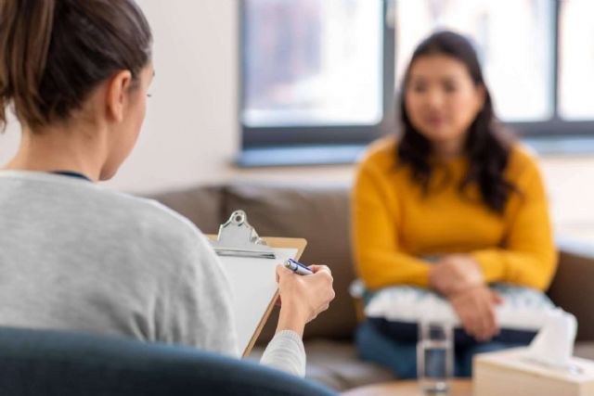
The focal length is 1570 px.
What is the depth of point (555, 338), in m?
3.028
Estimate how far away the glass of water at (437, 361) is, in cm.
327.7
